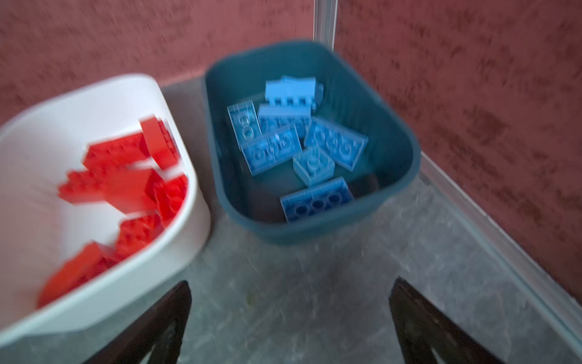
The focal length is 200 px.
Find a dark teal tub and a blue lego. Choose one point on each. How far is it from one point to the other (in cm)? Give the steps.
Dark teal tub: at (386, 168), depth: about 20.1 cm
Blue lego: at (322, 197), depth: about 19.2 cm
Difference in the image plane: about 7.0 cm
Depth difference = 20.1 - 19.2 = 0.9 cm
Total distance = sqrt(difference in the image plane^2 + depth difference^2) = sqrt(7.0^2 + 0.9^2) = 7.1 cm
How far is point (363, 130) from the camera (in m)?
0.226
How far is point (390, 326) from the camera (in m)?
0.154
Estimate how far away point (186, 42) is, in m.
0.363
